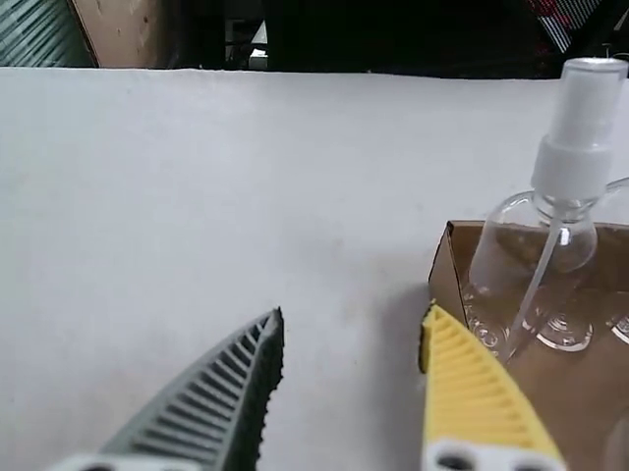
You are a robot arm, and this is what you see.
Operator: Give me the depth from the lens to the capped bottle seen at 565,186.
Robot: About 15 cm
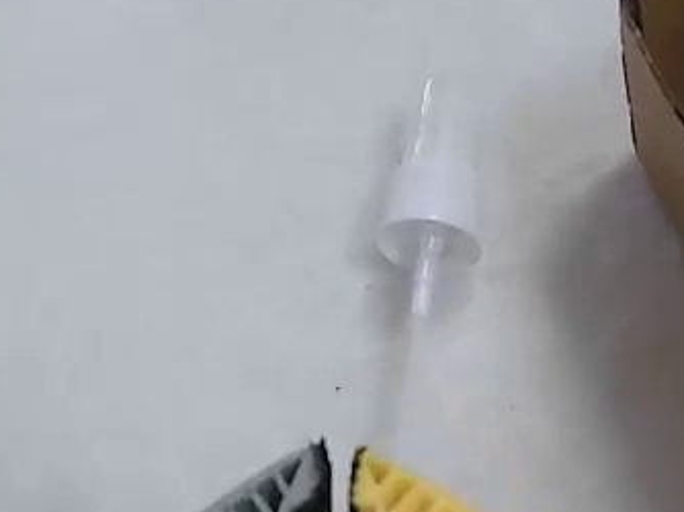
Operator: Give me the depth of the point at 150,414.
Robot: About 22 cm
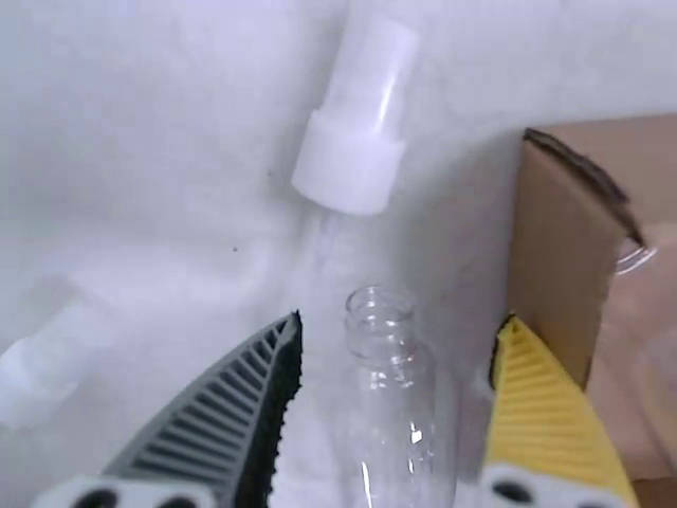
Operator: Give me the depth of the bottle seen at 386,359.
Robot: About 16 cm
